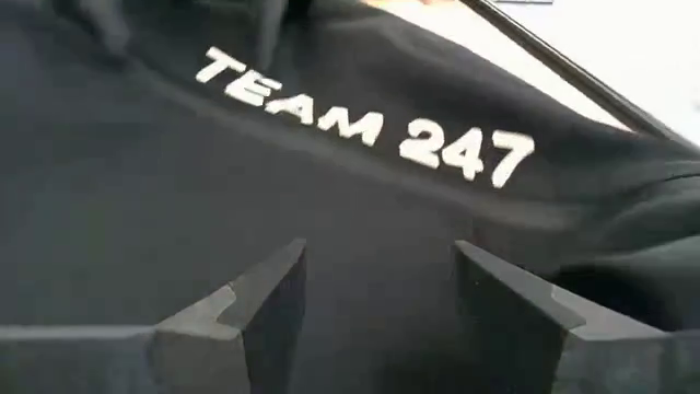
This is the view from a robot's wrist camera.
Sideways, where's the black fabric located at (x=164, y=181) compared to the fingertips?
Options: right: 4.3 in | left: 4.3 in
Answer: left: 4.3 in
How far must the end effector move forward until its tips are level with the black fabric located at (x=164, y=181)?
Options: 3.4 in | 5.3 in | 1.4 in | 2.1 in
Answer: 3.4 in
